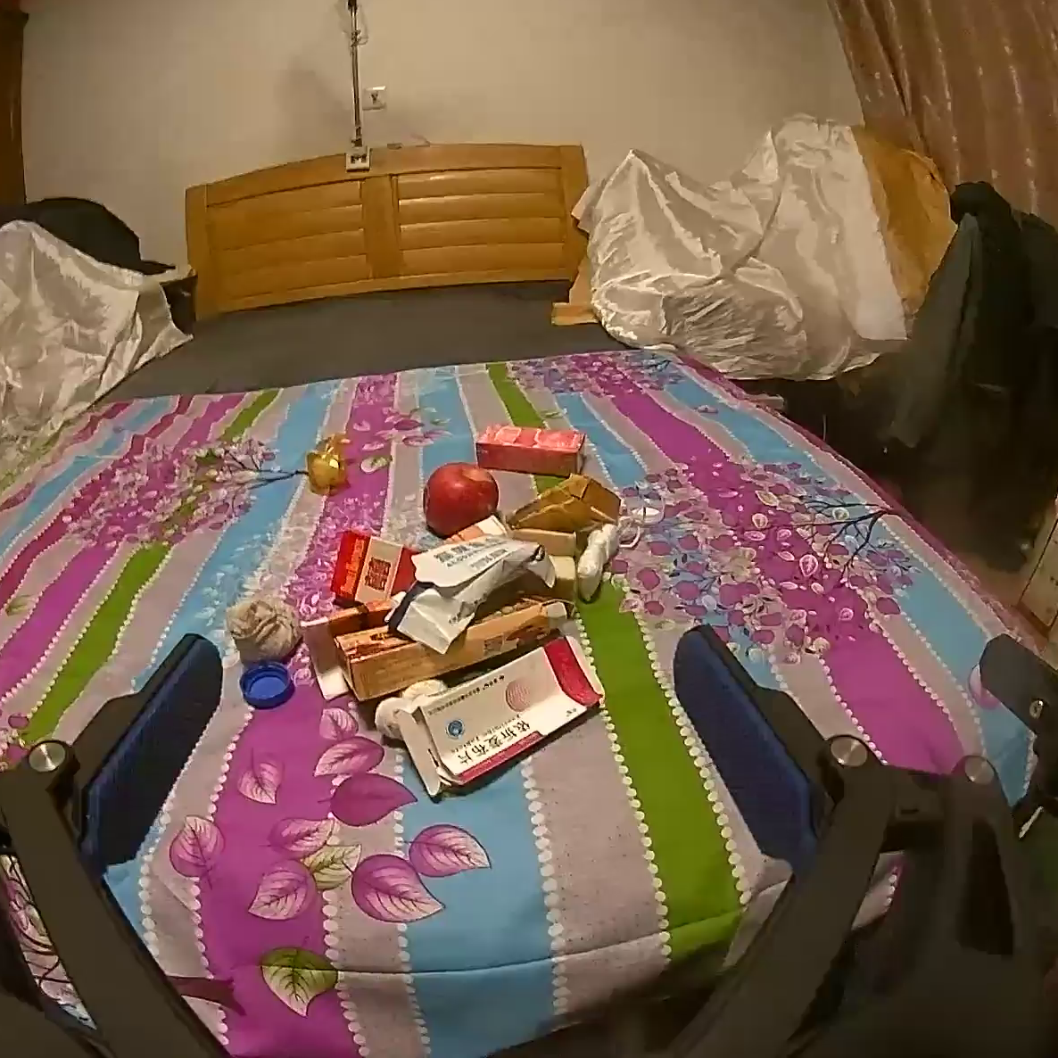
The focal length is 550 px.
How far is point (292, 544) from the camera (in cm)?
56.7
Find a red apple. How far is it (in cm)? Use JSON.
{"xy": [461, 491], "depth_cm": 55.8}
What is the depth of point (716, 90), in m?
1.58
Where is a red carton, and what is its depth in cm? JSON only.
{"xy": [506, 448], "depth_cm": 69.2}
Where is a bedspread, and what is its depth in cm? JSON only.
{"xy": [322, 906], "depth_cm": 22.9}
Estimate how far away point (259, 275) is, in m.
1.88
